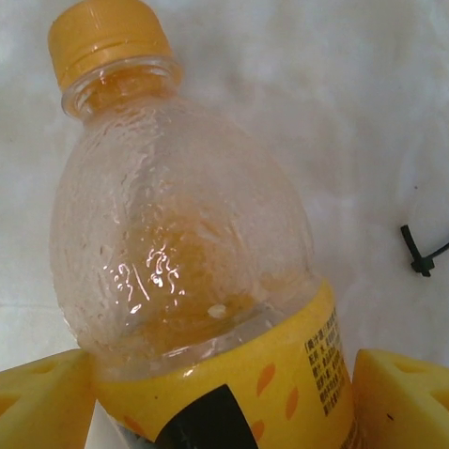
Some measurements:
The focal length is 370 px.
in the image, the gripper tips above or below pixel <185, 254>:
below
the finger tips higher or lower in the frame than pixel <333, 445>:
higher
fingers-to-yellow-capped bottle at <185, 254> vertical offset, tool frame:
3 centimeters up
